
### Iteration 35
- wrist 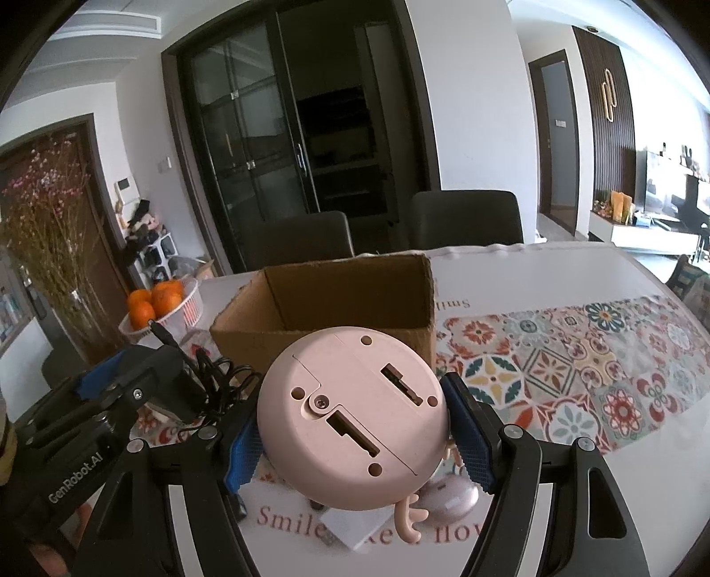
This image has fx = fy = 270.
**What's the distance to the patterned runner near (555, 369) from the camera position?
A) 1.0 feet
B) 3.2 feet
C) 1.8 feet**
A

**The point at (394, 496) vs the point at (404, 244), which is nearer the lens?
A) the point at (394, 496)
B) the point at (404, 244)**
A

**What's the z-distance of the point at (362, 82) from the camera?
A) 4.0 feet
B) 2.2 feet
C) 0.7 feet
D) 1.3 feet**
A


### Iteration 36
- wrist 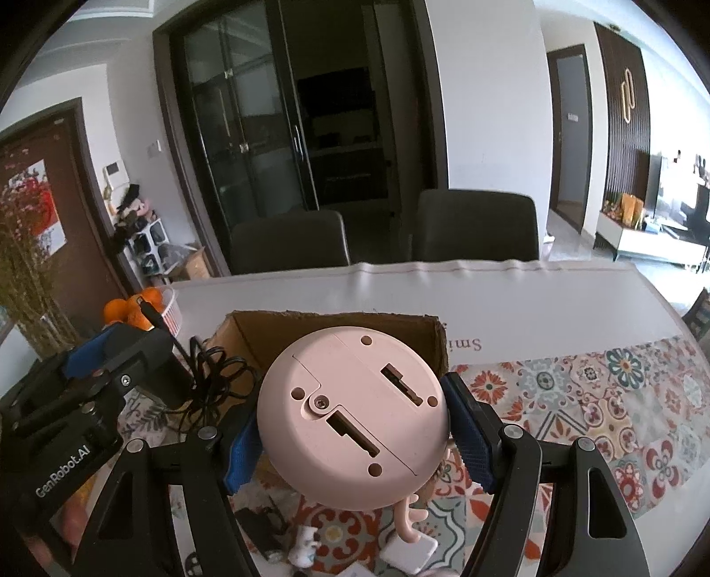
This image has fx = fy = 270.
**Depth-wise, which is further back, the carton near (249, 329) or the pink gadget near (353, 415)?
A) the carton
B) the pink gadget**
A

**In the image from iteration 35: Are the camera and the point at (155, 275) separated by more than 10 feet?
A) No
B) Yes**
A


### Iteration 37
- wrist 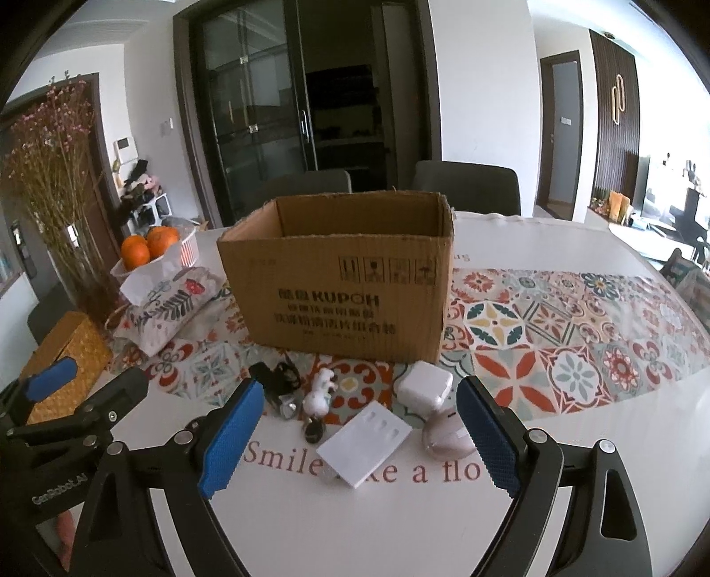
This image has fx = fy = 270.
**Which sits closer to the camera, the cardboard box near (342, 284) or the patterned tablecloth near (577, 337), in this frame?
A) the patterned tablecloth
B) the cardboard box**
B

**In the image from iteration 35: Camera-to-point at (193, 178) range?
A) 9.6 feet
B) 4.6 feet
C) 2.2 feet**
B

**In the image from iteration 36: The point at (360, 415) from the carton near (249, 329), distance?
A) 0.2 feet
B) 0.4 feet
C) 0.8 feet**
C

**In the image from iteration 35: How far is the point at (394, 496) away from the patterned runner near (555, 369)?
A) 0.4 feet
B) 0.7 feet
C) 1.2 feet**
C

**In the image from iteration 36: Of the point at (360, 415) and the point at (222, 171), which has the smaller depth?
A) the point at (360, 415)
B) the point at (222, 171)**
A

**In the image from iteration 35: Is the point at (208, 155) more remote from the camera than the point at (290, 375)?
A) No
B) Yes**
B

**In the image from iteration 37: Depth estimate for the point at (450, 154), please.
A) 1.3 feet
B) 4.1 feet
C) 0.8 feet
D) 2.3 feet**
B

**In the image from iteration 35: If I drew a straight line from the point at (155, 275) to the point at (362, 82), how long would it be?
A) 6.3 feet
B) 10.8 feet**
A

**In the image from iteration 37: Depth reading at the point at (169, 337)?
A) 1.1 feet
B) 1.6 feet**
A

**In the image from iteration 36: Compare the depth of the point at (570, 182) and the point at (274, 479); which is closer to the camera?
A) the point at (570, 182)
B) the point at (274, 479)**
B

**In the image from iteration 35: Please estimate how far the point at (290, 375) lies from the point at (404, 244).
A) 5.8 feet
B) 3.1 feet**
A

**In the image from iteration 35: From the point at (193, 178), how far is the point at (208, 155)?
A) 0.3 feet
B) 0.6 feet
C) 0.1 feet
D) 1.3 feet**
B

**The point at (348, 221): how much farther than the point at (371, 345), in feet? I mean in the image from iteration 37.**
0.2 feet

